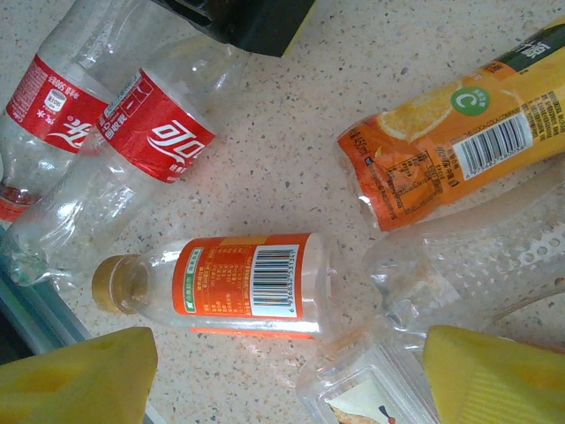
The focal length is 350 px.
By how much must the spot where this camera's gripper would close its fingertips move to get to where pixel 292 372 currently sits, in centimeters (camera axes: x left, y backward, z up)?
(-0.4, -13.5, -6.9)

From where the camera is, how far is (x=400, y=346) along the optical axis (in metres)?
0.17

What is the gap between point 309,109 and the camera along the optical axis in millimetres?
237

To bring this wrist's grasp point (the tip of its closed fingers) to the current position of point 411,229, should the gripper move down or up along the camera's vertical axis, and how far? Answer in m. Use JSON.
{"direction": "up", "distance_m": 0.027}

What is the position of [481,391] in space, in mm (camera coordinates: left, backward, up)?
(-40, -68, -35)

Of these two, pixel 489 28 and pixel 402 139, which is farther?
pixel 489 28

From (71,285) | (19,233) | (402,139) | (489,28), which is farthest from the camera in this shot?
(71,285)

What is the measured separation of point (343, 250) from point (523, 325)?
11.1 cm

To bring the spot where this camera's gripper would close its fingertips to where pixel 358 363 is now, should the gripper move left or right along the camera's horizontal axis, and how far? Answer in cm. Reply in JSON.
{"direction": "right", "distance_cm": 3.5}

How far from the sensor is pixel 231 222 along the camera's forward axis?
24.6 cm

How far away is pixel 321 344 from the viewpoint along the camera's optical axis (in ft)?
0.74

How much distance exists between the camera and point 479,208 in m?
0.17

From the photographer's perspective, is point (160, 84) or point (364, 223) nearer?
point (160, 84)

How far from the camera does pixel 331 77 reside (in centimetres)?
23.4

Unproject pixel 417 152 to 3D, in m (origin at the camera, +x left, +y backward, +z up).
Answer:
(-0.062, -0.160, 0.029)

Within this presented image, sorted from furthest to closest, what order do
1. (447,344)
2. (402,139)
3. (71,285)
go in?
(71,285)
(402,139)
(447,344)

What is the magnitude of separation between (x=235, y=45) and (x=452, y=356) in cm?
15.5

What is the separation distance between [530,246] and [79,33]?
294 mm

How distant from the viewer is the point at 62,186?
9.27 inches

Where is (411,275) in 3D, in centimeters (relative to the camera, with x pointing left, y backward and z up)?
(-6.2, -16.7, -2.9)

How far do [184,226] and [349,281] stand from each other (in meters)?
0.13

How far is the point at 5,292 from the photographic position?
0.30 meters

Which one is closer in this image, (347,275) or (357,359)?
(357,359)

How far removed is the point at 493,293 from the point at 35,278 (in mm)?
283

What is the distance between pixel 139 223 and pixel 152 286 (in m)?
0.07

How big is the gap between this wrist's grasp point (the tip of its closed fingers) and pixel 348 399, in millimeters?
91

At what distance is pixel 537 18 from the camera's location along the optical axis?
20.4cm
